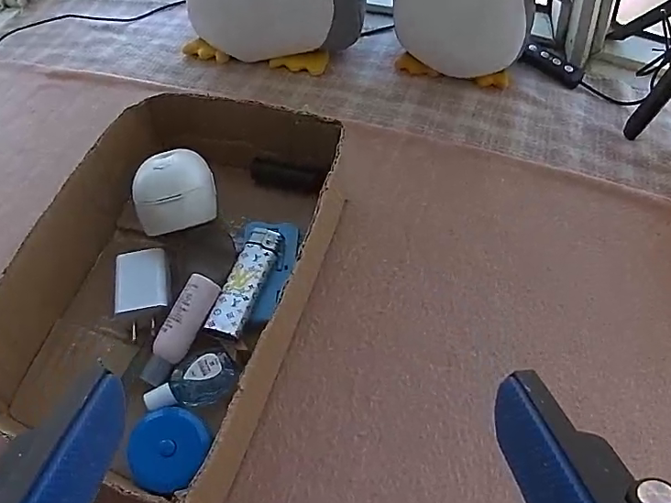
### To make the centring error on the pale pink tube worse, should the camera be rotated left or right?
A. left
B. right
B.

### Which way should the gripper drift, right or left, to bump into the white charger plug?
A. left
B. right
A.

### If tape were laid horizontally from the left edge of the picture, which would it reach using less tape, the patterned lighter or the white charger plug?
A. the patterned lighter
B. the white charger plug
B.

